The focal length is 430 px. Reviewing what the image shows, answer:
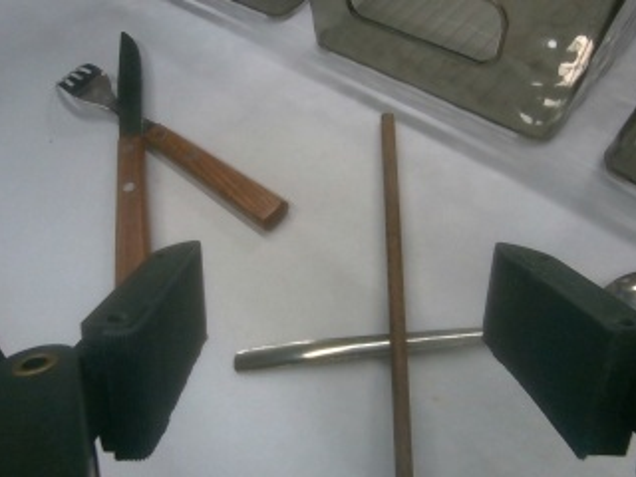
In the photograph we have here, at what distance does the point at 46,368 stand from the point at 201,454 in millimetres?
115

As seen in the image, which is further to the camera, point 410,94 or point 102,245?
point 410,94

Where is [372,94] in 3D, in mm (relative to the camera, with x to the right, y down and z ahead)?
(30, -80, 241)

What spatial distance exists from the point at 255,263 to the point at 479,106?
13.3cm

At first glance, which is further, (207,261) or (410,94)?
(410,94)

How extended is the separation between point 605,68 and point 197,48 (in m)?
0.235

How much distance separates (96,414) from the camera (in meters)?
0.066

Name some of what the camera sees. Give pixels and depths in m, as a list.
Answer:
- wood-handled knife [128,169]: 0.219 m

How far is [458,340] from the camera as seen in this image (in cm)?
16.7

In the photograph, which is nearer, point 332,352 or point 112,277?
point 332,352

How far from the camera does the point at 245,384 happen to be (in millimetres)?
170

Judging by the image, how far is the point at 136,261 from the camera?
192 millimetres

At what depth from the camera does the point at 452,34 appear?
196mm

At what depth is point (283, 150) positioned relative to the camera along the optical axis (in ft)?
0.751

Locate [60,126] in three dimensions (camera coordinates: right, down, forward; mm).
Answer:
(-160, -70, 262)

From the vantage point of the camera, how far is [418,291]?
0.180 meters

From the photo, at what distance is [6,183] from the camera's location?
0.799 ft

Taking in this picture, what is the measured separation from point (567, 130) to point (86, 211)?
24.7 centimetres
